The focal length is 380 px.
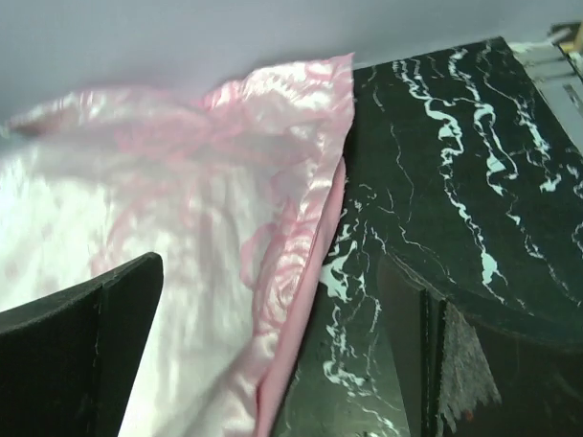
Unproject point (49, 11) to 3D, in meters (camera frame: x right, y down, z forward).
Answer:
(-0.283, -0.242, 0.434)

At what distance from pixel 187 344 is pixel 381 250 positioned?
179 mm

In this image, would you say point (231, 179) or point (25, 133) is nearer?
point (231, 179)

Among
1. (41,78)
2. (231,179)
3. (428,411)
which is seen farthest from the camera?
(41,78)

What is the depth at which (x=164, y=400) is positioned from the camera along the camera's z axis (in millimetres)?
227

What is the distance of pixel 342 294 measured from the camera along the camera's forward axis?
0.32 meters

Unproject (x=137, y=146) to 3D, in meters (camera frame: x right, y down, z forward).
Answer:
(-0.146, -0.069, 0.355)

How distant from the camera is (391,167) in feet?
1.25

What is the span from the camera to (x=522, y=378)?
61 mm

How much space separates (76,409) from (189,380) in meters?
0.16

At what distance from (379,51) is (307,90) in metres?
0.11

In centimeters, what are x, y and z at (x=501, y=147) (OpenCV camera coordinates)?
(20.3, -6.9, 36.1)

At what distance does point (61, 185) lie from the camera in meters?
0.33

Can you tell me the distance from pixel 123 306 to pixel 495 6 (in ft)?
1.65

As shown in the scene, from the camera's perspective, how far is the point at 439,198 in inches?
13.64

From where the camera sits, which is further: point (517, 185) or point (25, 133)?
point (25, 133)

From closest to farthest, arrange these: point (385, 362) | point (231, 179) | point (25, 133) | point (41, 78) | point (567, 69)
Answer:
1. point (385, 362)
2. point (231, 179)
3. point (567, 69)
4. point (41, 78)
5. point (25, 133)

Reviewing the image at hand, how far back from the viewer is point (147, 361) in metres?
0.24

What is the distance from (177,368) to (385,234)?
0.20 m

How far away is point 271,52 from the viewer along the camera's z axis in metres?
0.47

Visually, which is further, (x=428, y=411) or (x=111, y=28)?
(x=111, y=28)

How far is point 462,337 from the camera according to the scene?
8.0 cm

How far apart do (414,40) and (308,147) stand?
0.21 m
